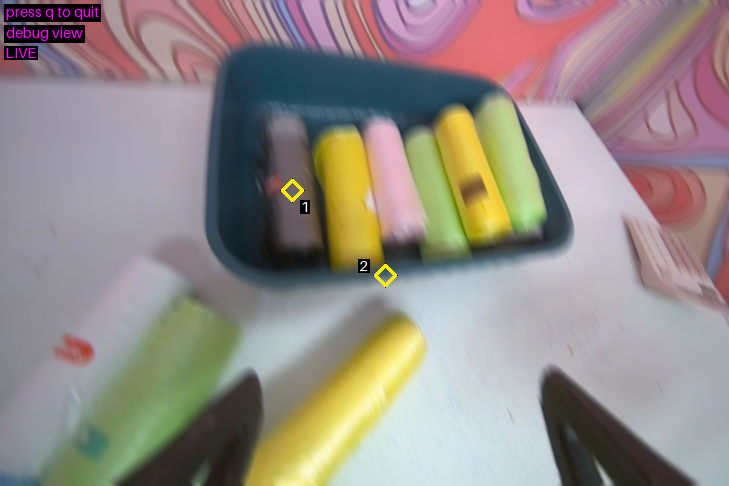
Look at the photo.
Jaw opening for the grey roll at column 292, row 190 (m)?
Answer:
~0.047m
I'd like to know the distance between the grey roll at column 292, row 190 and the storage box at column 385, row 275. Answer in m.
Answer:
~0.120m
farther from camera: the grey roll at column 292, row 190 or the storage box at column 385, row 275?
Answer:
the grey roll
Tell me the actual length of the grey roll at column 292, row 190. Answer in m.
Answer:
~0.151m
